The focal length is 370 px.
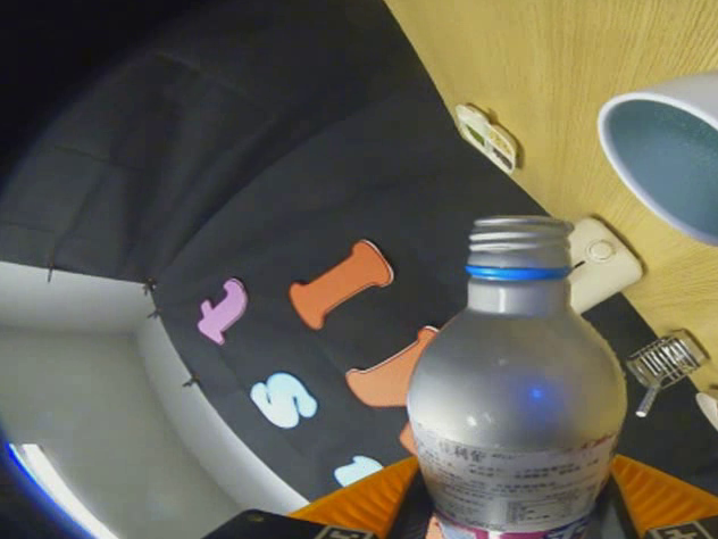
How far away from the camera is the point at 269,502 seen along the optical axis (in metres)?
1.21

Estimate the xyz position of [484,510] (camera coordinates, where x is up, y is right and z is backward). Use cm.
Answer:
(-7.7, 2.9, -8.0)

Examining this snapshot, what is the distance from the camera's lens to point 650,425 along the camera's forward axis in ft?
1.94

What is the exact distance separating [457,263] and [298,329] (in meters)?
0.45

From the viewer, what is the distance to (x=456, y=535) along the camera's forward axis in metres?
0.09

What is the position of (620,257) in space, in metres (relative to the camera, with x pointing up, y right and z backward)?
(0.027, 0.298, -0.356)

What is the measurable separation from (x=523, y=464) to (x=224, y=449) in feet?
5.28

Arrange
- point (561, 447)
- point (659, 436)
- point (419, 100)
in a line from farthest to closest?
point (419, 100) → point (659, 436) → point (561, 447)

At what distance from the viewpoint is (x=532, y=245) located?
84 mm

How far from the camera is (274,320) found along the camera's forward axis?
99.8 cm

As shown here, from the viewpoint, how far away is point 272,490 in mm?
1198

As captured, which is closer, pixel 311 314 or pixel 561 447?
pixel 561 447

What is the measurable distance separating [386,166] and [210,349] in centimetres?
79.7

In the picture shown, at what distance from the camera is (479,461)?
0.250 feet

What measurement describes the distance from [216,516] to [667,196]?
1.97 metres

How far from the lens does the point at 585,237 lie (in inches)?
15.52

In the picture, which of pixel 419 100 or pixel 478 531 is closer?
pixel 478 531

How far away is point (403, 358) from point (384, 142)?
0.61 m

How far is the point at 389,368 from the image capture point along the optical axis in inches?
33.70

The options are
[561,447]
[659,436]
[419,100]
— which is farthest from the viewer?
[419,100]

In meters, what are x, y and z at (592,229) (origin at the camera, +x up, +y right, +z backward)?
(0.066, 0.274, -0.384)

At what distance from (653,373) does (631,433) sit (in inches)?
15.51

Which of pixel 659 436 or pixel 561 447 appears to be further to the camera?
pixel 659 436
